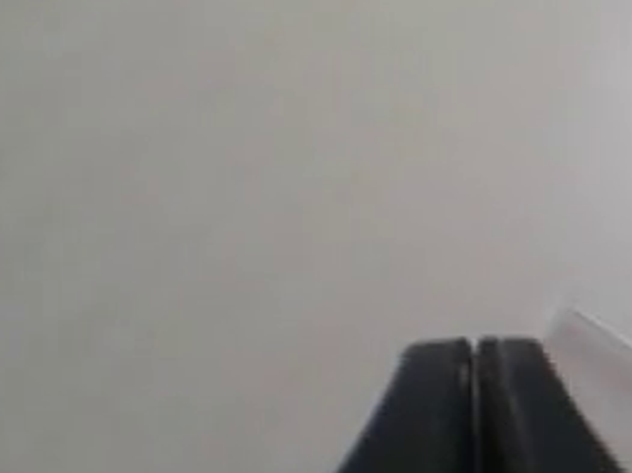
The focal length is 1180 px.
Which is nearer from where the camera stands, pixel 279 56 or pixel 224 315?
pixel 224 315

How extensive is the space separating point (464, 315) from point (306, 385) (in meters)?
0.06

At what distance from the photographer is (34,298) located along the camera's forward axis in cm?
43.0

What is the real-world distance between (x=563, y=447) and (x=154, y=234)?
365 millimetres

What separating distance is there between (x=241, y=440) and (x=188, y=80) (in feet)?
0.54

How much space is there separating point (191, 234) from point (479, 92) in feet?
0.46

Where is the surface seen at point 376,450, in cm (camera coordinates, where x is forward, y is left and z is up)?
(9.5, -0.5, -1.7)

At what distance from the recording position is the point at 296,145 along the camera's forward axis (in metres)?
0.48

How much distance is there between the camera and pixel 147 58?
0.50 m

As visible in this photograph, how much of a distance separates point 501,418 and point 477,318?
338 millimetres

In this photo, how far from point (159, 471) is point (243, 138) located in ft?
0.47

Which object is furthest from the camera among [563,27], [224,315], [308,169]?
[563,27]

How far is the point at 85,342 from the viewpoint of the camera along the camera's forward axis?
1.381 ft

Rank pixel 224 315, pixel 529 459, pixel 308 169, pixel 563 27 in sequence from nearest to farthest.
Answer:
pixel 529 459 → pixel 224 315 → pixel 308 169 → pixel 563 27

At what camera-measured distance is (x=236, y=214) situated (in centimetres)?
45.6

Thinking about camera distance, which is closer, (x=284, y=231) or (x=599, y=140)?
(x=284, y=231)

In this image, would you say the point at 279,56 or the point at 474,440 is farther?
the point at 279,56

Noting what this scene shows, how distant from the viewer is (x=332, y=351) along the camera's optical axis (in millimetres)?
422

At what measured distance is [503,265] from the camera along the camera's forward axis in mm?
447

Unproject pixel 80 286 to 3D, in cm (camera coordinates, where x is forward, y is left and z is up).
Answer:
(43.4, 8.2, -1.7)

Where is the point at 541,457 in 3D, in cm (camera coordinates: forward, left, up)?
(9.1, -1.7, -1.7)

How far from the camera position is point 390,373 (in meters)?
0.42

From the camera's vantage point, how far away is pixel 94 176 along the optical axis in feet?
1.52
